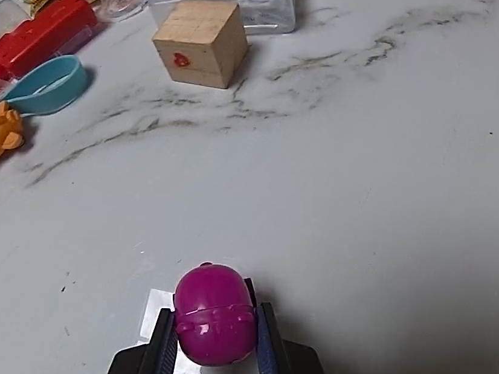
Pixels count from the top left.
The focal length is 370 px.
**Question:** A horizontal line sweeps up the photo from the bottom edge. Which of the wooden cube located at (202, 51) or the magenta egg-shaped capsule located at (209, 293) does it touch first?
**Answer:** The magenta egg-shaped capsule.

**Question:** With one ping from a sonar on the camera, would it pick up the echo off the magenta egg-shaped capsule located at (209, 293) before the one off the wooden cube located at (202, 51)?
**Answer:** Yes.

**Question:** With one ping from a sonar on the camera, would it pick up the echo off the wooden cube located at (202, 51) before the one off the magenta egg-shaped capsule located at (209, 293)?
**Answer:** No.

